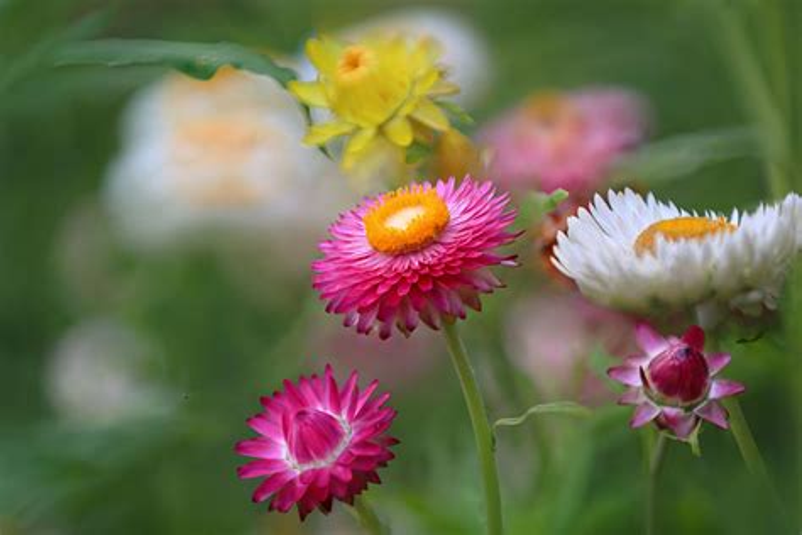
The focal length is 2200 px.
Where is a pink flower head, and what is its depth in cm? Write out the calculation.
Pixel: (415, 256)
Opposite edges: (320, 295), (515, 214)
Span in pixels = sqrt((515 - 320)^2 + (295 - 214)^2) = 211 px
Real span ≈ 4.4 cm
Distance = focal length * real span / span in pixels = 2200 * 4.4 / 211 = 45.9 cm
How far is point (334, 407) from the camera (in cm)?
45.7
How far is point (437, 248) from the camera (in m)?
0.46
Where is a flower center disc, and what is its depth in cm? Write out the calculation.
Pixel: (681, 231)
Opposite edges: (635, 241), (733, 224)
Span in pixels = sqrt((733 - 635)^2 + (241 - 224)^2) = 99 px
Real span ≈ 2.1 cm
Distance = focal length * real span / span in pixels = 2200 * 2.1 / 99 = 46.7 cm
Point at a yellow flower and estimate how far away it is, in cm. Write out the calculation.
Pixel: (374, 92)
Opposite edges: (295, 93), (457, 90)
Span in pixels = sqrt((457 - 295)^2 + (93 - 90)^2) = 162 px
Real span ≈ 3.8 cm
Distance = focal length * real span / span in pixels = 2200 * 3.8 / 162 = 51.6 cm
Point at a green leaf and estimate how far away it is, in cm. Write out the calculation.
Pixel: (171, 56)
Opposite edges: (60, 49), (293, 71)
Span in pixels = sqrt((293 - 60)^2 + (71 - 49)^2) = 234 px
Real span ≈ 5.5 cm
Distance = focal length * real span / span in pixels = 2200 * 5.5 / 234 = 51.7 cm
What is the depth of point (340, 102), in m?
0.52
